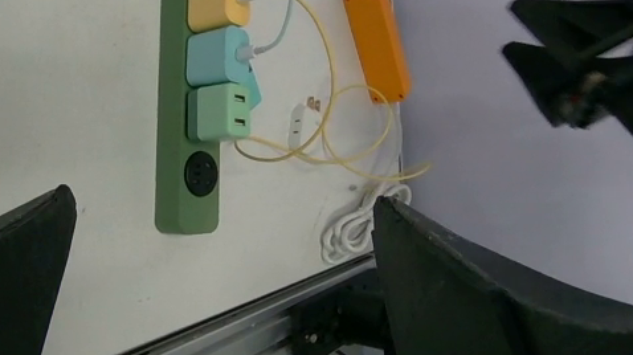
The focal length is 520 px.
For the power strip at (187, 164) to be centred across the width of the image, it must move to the right.
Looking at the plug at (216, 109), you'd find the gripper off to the right in this shot.
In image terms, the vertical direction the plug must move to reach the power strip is down.
